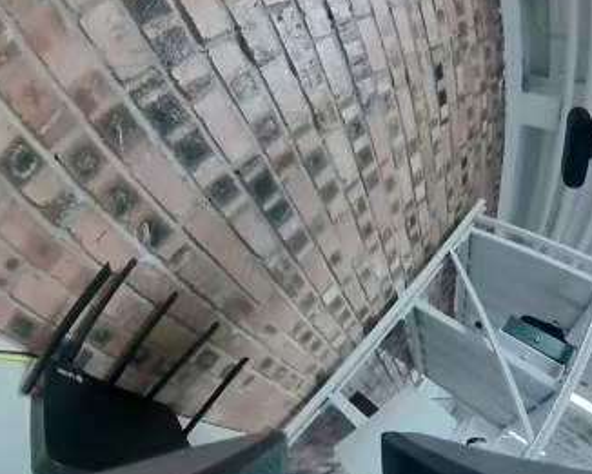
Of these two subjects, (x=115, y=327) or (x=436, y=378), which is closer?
(x=115, y=327)

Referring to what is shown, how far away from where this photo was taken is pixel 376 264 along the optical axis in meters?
0.841

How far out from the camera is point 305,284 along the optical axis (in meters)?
0.675

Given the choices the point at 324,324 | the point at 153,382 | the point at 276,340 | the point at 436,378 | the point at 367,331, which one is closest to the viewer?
the point at 153,382

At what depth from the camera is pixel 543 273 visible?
0.847 metres

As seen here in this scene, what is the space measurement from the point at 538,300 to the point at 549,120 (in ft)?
3.270

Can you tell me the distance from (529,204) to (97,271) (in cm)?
265.8

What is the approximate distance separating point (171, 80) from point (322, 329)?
0.693 meters

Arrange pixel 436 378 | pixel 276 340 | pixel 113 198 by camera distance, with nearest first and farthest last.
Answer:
pixel 113 198 < pixel 276 340 < pixel 436 378

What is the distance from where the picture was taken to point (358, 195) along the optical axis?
69.0 centimetres

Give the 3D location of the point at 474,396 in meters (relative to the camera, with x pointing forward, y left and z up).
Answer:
(1.083, -0.931, -0.816)

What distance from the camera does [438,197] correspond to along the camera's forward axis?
0.945m

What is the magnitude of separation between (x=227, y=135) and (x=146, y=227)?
0.198 meters

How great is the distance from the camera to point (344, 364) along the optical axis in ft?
2.774

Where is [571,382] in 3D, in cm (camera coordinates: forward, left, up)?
(47.1, -77.6, -38.0)

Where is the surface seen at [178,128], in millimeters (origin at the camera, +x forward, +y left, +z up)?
(414, 179, 169)

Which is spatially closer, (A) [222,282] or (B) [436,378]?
(A) [222,282]

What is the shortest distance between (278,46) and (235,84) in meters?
0.109

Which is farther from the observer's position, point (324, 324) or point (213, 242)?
point (324, 324)

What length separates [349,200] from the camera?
677 mm

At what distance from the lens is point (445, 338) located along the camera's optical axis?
3.061ft

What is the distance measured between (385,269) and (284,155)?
21.45 inches

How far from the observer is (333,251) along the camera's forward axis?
700 mm
